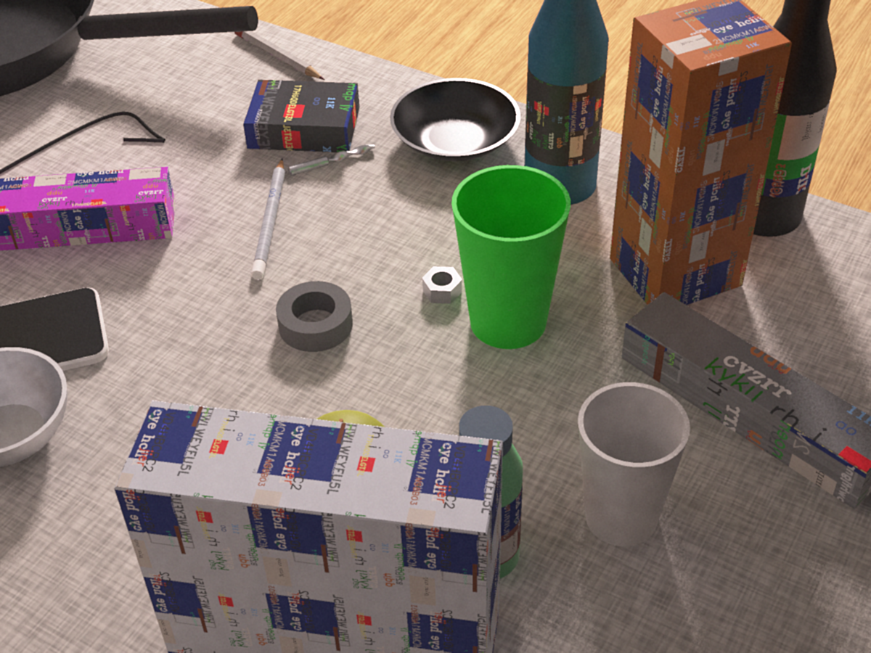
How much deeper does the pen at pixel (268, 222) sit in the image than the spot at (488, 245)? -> About 0.171 m.
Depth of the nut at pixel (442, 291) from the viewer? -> About 0.946 m.
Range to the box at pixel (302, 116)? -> About 1.080 m.
